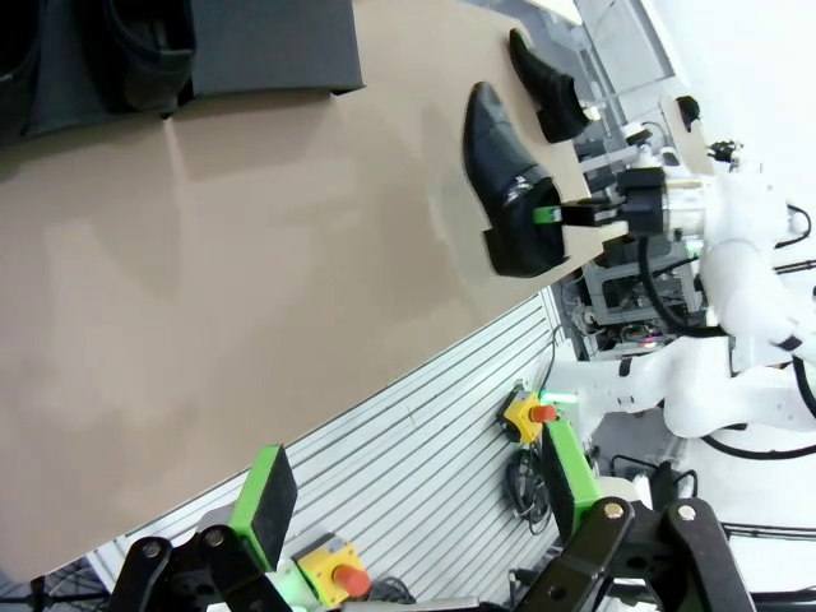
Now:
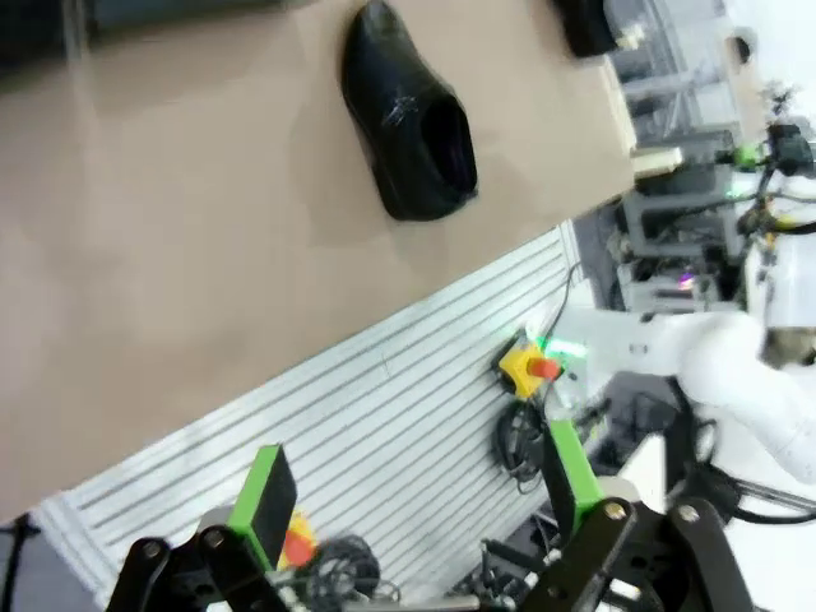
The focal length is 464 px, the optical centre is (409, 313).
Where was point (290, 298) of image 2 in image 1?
[353, 346]
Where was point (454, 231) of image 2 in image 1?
[471, 292]
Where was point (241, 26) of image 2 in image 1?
[303, 115]
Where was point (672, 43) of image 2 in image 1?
[619, 120]
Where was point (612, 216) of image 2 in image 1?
[575, 288]
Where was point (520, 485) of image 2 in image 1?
[532, 526]
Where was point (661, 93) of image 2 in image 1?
[612, 169]
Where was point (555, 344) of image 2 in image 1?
[548, 396]
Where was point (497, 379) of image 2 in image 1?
[503, 430]
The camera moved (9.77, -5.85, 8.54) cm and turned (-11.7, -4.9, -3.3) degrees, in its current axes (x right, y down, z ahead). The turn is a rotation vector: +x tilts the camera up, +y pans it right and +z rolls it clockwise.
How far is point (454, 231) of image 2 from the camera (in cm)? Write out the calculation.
Same point in image 1: (471, 292)
Lens distortion: small
With the camera's turn undone = (471, 292) rotated by (11.7, 4.9, 3.3) degrees = (519, 199)
Parallax in x = 519 - 454 = 65 px
Pixels from centre = 519 - 409 = 110 px
Depth = (focal length · move right - pixels from centre · move ahead) / parallax = (464 · 9.77 - 110 · 8.54) / 65 = (4533.28 - 939.4) / 65 = 3593.88 / 65 = 55.3 cm
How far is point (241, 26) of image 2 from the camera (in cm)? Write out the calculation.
Same point in image 1: (303, 115)
Lens distortion: too large to triangulate
Estimated depth ≈ 37.7 cm
